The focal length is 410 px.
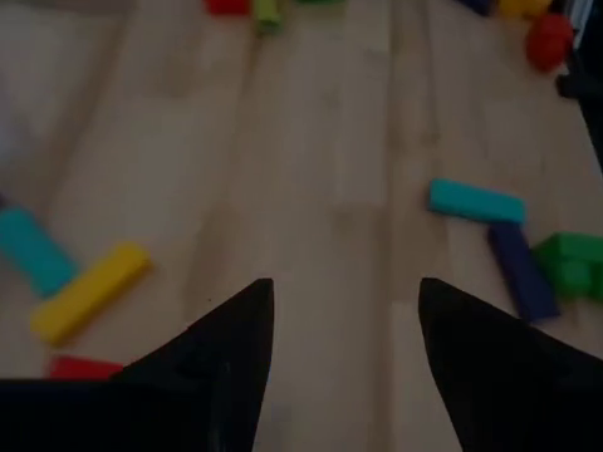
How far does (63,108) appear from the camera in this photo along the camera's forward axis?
1.136ft

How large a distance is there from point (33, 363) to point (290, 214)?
19.0 cm

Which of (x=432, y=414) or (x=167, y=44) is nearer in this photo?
(x=432, y=414)

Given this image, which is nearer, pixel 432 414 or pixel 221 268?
pixel 432 414

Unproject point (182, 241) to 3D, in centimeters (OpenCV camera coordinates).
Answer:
(-8.5, 1.1, 29.3)

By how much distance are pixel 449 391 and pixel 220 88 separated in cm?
34.4

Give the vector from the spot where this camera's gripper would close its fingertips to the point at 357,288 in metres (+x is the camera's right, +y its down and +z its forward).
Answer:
(0.026, 0.024, 0.176)

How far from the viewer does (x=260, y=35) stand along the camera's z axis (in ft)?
1.355

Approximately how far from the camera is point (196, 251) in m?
0.290

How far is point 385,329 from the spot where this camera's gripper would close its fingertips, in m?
0.175

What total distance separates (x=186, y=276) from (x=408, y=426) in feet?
0.565

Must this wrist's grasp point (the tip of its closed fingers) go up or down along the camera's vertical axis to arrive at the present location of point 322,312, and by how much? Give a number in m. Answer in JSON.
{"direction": "down", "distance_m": 0.038}

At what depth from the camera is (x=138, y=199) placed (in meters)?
0.308

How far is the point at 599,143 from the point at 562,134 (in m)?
0.037

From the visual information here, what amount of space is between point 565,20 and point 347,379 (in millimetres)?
429

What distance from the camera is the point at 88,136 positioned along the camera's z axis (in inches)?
13.15

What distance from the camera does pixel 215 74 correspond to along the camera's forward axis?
380 millimetres

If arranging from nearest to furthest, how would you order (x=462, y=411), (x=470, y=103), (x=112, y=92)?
(x=462, y=411) → (x=112, y=92) → (x=470, y=103)

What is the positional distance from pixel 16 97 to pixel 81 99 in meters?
0.052

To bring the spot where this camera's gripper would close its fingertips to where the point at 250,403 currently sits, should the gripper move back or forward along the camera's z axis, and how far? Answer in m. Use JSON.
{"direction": "back", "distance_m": 0.026}

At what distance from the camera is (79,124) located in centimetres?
33.9

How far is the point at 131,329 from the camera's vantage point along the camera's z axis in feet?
0.853

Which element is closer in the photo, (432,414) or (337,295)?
(432,414)

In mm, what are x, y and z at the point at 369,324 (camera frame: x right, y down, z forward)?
(46, 67, 273)

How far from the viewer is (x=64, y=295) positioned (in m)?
0.253

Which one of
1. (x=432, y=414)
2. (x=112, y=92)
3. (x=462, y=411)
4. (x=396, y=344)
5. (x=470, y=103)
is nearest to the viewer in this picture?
(x=462, y=411)

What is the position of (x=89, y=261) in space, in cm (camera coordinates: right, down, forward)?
(-14.4, 2.5, 28.0)
